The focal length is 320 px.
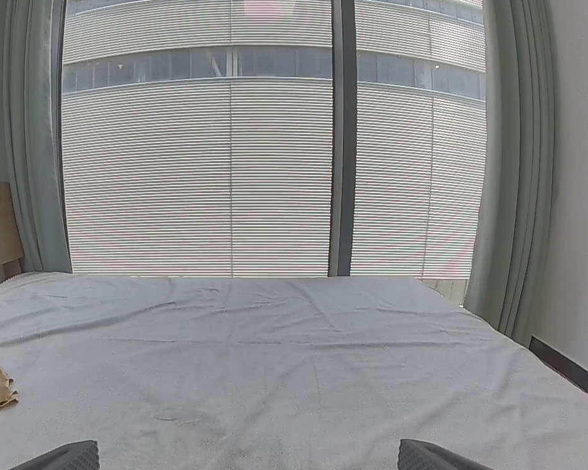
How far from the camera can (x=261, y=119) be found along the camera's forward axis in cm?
153.5

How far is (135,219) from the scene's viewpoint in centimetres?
148.8

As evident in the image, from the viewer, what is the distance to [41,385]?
50.7cm

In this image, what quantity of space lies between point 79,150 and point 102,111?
0.748ft

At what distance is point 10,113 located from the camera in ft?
3.87

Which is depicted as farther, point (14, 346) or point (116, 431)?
point (14, 346)

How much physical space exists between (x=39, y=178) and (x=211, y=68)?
0.97m

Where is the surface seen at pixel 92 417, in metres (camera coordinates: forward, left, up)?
(0.446, 0.353, -0.318)

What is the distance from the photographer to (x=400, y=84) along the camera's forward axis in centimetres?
151.0

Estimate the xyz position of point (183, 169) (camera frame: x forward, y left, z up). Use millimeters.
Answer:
(1503, 520, 324)

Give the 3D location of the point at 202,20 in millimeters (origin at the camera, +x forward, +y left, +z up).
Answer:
(1449, 418, 1086)

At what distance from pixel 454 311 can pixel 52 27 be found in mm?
2230

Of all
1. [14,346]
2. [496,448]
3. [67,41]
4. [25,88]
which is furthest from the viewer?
[67,41]

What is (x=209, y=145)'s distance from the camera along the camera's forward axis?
1511mm

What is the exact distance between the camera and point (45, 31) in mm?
1165

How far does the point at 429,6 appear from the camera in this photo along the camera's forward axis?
59.21 inches

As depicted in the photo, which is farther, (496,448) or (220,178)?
(220,178)

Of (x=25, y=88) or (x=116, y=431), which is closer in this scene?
(x=116, y=431)

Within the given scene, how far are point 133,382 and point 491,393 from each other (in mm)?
751

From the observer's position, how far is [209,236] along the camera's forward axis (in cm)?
154.7

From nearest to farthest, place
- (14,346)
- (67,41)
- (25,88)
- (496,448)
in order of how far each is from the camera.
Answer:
(496,448) < (14,346) < (25,88) < (67,41)

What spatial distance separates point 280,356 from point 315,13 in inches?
63.92

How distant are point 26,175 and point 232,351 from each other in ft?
4.48
